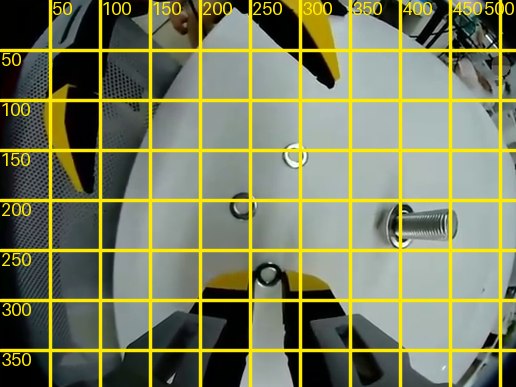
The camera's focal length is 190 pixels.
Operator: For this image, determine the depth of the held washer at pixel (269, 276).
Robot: about 12.4cm
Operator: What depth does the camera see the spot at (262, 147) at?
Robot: about 13.9cm
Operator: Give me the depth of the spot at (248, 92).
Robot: about 14.7cm
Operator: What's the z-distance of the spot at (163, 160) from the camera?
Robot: about 14.0cm
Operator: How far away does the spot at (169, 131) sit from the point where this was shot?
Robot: about 14.3cm
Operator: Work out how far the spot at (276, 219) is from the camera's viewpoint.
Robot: about 13.0cm
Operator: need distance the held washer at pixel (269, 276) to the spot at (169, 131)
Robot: about 14.4cm
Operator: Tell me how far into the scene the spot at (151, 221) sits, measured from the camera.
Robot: about 13.2cm
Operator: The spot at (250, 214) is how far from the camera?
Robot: about 13.1cm
